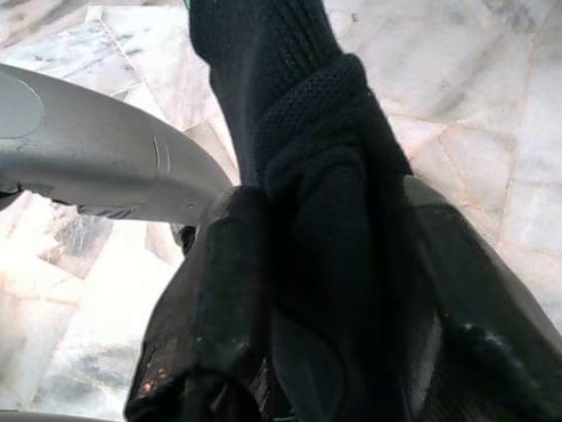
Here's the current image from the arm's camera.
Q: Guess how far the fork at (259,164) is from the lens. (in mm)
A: The camera can't see the fork from here.
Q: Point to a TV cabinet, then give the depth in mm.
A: I'd need a view that shows the TV cabinet, and this one doesn't.
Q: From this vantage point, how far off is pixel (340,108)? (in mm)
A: Looks like 77mm.
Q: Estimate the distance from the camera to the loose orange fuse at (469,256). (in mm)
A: I can't answer that: there isn't a loose orange fuse in the photo.
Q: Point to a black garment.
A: (276,53)
